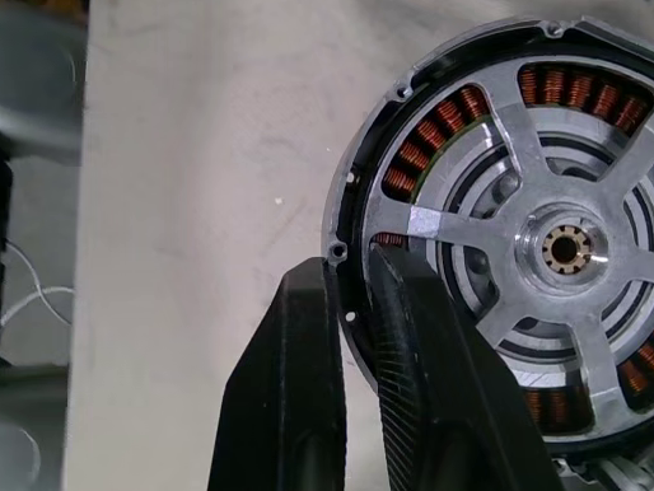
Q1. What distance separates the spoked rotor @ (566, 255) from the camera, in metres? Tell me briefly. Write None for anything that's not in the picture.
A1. The spoked rotor @ (566, 255) sits about 0.11 m away.

